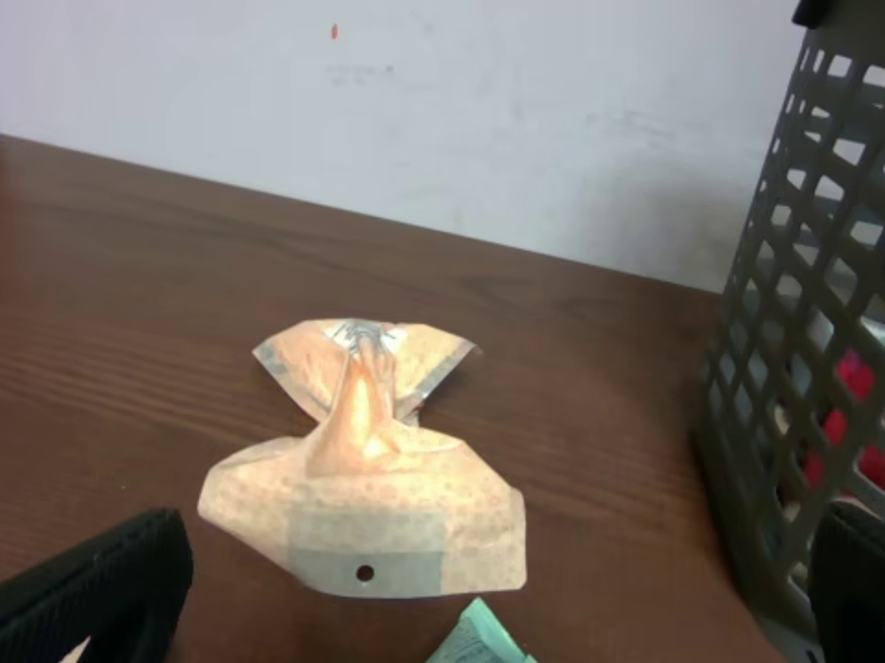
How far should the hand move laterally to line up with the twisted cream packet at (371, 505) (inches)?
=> 1.7 in left.
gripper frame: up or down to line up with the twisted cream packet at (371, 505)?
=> Down.
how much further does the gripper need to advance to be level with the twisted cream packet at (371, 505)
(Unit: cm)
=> Around 12.8 cm.
